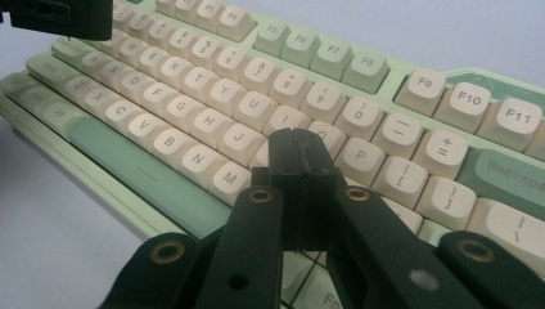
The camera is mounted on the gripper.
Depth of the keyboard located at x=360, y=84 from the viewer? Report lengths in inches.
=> 5.4 in
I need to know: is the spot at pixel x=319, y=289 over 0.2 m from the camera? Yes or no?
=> no
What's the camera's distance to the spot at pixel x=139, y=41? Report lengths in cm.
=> 17.1 cm
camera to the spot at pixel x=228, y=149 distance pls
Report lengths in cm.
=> 12.9 cm
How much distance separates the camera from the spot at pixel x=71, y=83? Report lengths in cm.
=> 16.0 cm
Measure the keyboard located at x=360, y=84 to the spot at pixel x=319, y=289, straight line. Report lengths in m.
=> 0.095 m
